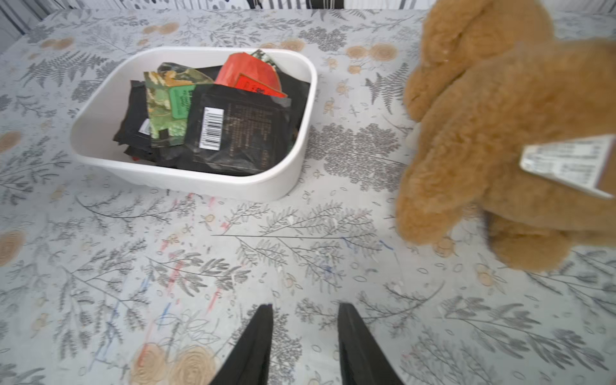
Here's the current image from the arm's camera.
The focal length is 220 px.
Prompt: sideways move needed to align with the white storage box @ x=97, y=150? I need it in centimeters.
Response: For the white storage box @ x=97, y=150: 22.8 centimeters left.

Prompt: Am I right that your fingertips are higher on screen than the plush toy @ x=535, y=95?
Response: No.

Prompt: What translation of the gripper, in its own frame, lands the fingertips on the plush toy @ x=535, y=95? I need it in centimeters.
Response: Measured from the fingertips in the gripper frame, the plush toy @ x=535, y=95 lies 11.1 centimeters right, 8.0 centimeters up and 5.2 centimeters forward.

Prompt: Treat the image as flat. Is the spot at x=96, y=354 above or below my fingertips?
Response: The spot at x=96, y=354 appears below the fingertips in the image.

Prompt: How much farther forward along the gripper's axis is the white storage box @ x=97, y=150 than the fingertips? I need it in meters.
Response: The white storage box @ x=97, y=150: 0.164 meters.

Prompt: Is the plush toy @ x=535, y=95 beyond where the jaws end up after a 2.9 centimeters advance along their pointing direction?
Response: Yes

